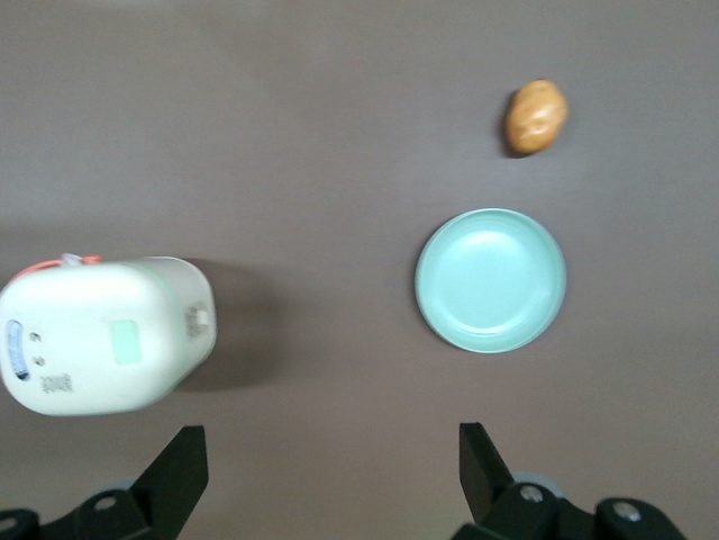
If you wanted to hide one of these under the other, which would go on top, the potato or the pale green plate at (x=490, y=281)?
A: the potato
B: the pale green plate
B
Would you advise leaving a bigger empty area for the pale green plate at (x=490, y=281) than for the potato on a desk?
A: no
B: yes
B
